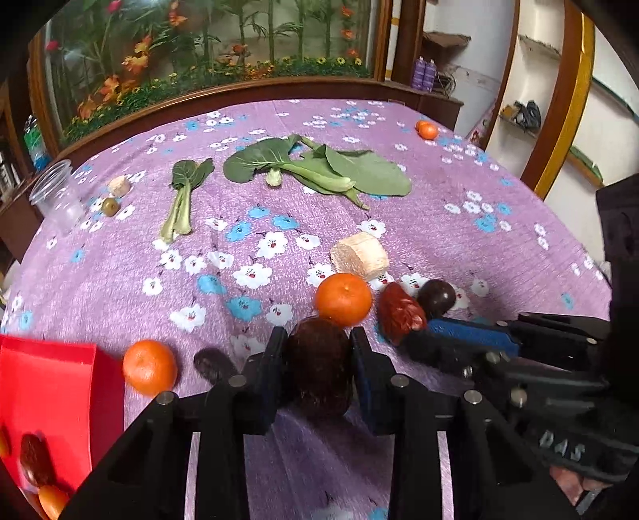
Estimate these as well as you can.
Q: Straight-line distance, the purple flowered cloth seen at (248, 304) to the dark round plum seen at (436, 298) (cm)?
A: Around 12.1 cm.
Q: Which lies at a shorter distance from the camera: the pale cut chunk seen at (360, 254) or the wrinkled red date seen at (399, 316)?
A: The wrinkled red date.
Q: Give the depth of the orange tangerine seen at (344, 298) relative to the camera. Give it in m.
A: Around 0.135 m.
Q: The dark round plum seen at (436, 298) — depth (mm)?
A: Around 141 mm.
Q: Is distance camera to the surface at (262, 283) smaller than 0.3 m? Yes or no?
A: Yes.
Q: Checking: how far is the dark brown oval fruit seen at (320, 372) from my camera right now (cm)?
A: Around 10.0 cm.
